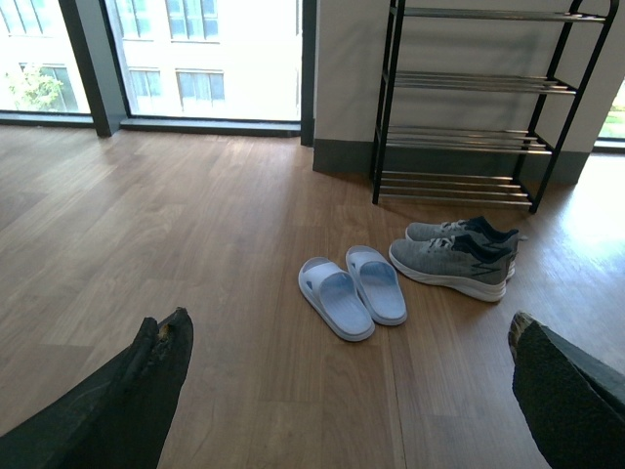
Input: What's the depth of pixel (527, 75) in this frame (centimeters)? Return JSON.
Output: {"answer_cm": 114.7}
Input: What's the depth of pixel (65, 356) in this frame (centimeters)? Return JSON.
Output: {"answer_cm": 69.3}
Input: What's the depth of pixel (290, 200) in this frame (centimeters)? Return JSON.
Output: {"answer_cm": 120.6}
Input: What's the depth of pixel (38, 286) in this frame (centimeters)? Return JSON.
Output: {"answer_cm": 85.1}
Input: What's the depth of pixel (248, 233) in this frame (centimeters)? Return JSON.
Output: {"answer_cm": 103.9}
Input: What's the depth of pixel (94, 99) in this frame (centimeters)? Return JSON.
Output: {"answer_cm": 163.7}
